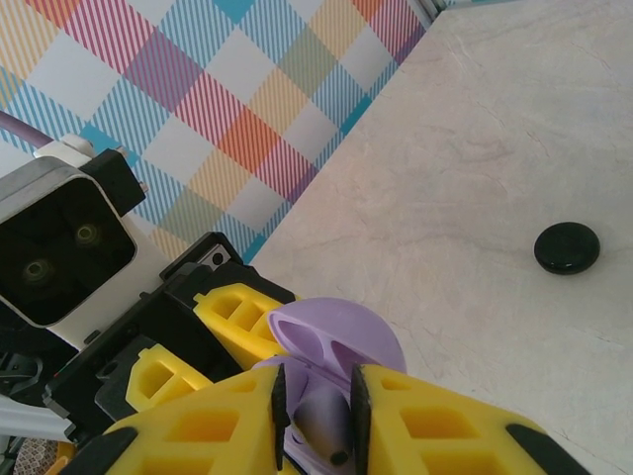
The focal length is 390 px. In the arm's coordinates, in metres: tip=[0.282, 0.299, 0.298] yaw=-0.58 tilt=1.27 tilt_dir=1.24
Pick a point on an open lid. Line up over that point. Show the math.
Open lid: pixel (341, 341)
Where the gripper would land: (328, 389)
Gap right in the image ≈ 0.006 m
Gap up in the image ≈ 0.010 m
Image right, in the arm's axes = (cos(yaw), sin(yaw)) = (cos(-0.58), sin(-0.58)) = (0.836, -0.548)
Image up, in the arm's axes = (-sin(yaw), cos(yaw)) = (0.548, 0.836)
Move = gap right × image right + gap up × image up = 0.006 × (0.836, -0.548) + 0.010 × (0.548, 0.836) = (0.010, 0.005) m
New position = tip + move = (0.282, 0.299) + (0.010, 0.005) = (0.292, 0.304) m
Distance to move = √(0.010² + 0.005²) = 0.011 m
Lined up before moving (within 0.02 m)? 0.011 < 0.02, so yes
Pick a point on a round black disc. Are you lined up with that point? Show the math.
Round black disc: pixel (567, 247)
Where the gripper would land: (328, 389)
Gap right in the image ≈ 0.063 m
Gap up in the image ≈ 0.179 m
Image right, in the arm's axes = (cos(yaw), sin(yaw)) = (cos(-0.58), sin(-0.58)) = (0.836, -0.548)
Image up, in the arm's axes = (-sin(yaw), cos(yaw)) = (0.548, 0.836)
Move = gap right × image right + gap up × image up = 0.063 × (0.836, -0.548) + 0.179 × (0.548, 0.836) = (0.151, 0.115) m
New position = tip + move = (0.282, 0.299) + (0.151, 0.115) = (0.433, 0.414) m
Distance to move = √(0.151² + 0.115²) = 0.190 m
Lined up (within 0.02 m)? 0.190 ≥ 0.02, so no
